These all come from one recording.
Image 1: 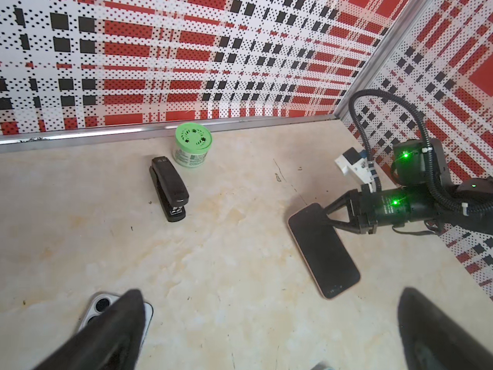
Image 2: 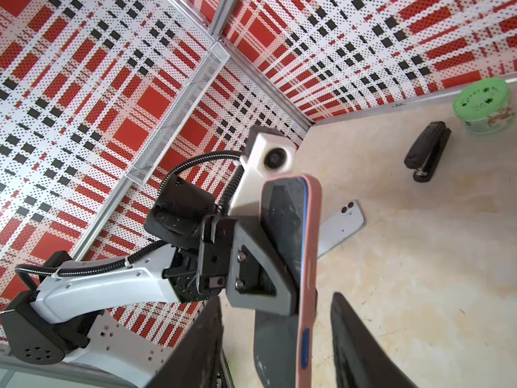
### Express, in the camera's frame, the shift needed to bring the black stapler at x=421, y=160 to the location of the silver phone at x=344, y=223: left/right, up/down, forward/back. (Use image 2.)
left 9.8 centimeters, down 12.0 centimeters, forward 10.4 centimeters

